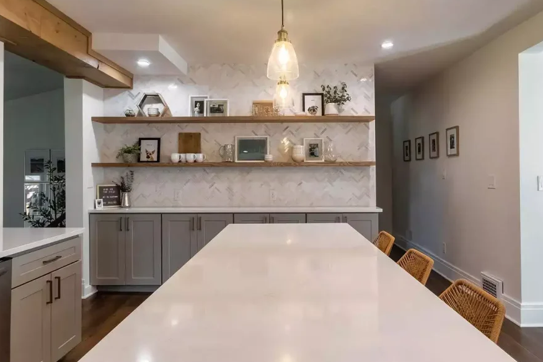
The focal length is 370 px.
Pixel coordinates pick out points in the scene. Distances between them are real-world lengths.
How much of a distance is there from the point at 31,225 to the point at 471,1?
5963 millimetres

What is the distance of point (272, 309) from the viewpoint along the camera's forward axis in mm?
1020

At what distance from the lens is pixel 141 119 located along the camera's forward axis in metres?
4.12

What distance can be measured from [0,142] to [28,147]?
148 inches

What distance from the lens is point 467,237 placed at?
3916mm

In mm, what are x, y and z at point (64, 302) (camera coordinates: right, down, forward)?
(-1330, 779, 2380)

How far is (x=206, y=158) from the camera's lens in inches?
170

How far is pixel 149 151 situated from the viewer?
429cm

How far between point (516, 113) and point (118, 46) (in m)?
3.49

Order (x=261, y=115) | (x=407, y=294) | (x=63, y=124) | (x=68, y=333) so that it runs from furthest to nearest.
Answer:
(x=63, y=124)
(x=261, y=115)
(x=68, y=333)
(x=407, y=294)

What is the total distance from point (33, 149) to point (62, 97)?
0.96 meters

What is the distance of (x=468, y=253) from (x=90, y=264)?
13.2 ft

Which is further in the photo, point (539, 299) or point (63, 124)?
point (63, 124)

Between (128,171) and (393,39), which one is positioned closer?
(393,39)

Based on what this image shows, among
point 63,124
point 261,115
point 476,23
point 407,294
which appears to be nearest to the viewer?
point 407,294

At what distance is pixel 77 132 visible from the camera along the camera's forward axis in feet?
12.8

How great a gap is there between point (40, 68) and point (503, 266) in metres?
5.48

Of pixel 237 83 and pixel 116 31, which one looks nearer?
pixel 116 31

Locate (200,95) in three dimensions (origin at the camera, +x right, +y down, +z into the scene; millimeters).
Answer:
(-830, -1003, 4287)

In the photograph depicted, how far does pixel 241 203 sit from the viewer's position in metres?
4.31

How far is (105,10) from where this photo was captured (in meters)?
2.79

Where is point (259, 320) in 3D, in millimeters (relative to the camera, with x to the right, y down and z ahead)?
(-31, 355, 946)

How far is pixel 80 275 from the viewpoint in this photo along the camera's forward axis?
258cm
